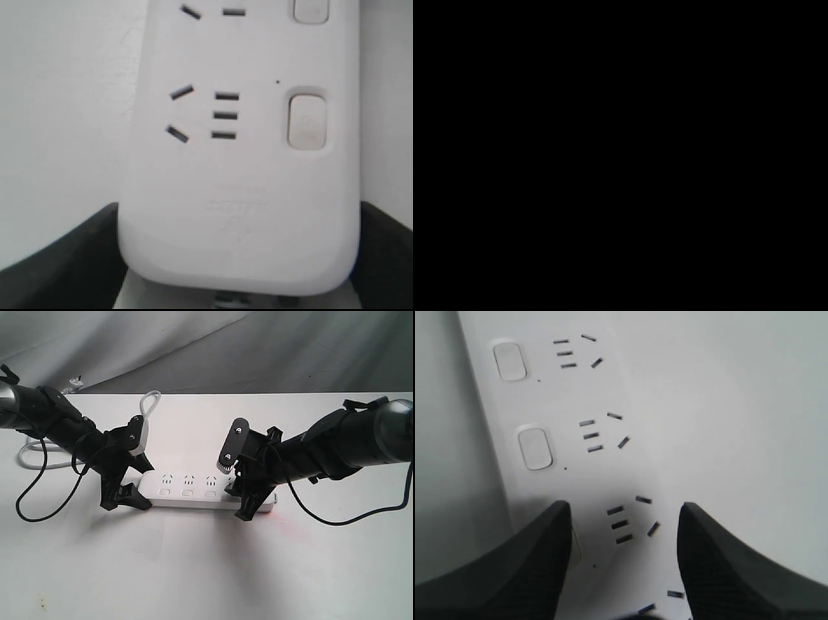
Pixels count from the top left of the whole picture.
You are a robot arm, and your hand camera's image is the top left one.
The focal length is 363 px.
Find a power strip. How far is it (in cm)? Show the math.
Pixel: (237, 200)
Edges: (130, 141), (359, 141)
Size in the image = 359 - 130 = 229 px
Real size: about 6.9 cm
Depth = focal length * real size / size in the image = 363 * 6.9 / 229 = 10.9 cm
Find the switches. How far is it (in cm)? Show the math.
Pixel: (306, 122)
Edges: (307, 94), (307, 150)
Size in the image = 150 - 94 = 56 px
Real size: about 1.7 cm
Depth = focal length * real size / size in the image = 363 * 1.7 / 56 = 11.0 cm
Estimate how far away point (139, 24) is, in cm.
15.5
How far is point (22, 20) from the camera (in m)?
0.16
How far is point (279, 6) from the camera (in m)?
0.12
